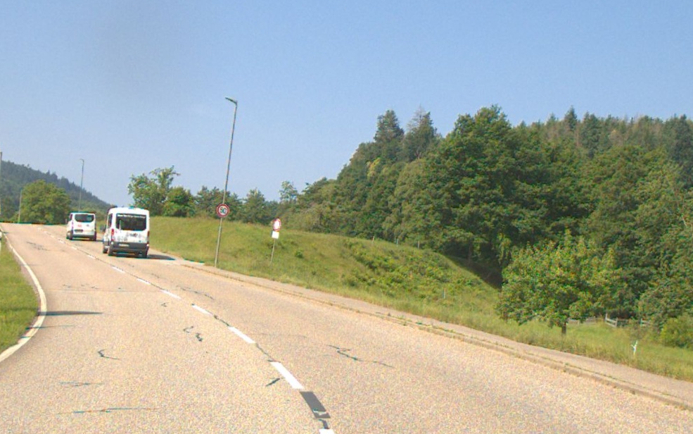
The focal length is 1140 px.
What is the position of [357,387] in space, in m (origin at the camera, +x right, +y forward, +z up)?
(0.13, 13.59, -1.94)

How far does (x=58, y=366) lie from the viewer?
15324 mm

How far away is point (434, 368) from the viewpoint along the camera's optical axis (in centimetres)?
1589

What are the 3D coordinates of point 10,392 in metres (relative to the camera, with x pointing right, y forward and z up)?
(-3.76, 12.60, -1.86)

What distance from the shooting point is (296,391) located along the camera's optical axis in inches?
513

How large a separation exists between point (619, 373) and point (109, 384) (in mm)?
6519

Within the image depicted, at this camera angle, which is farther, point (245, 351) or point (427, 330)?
point (427, 330)

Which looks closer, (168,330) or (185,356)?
(185,356)

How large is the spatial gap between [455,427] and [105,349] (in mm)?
8522

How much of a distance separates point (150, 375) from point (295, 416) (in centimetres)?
397

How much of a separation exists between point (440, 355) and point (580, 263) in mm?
33005

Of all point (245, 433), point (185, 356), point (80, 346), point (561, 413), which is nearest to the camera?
point (245, 433)

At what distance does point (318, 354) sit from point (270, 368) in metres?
2.21

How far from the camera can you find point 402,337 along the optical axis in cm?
2094

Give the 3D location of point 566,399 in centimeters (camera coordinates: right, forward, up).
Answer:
(246, 1265, -195)

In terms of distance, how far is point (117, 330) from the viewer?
20.9 metres

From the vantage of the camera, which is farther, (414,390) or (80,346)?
(80,346)

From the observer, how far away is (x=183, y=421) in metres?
10.7

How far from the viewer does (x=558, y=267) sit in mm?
48753

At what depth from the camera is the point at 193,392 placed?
1288 cm

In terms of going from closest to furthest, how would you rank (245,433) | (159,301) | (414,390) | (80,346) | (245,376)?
(245,433), (414,390), (245,376), (80,346), (159,301)

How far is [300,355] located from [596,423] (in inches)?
273

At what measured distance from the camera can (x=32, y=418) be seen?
10800mm
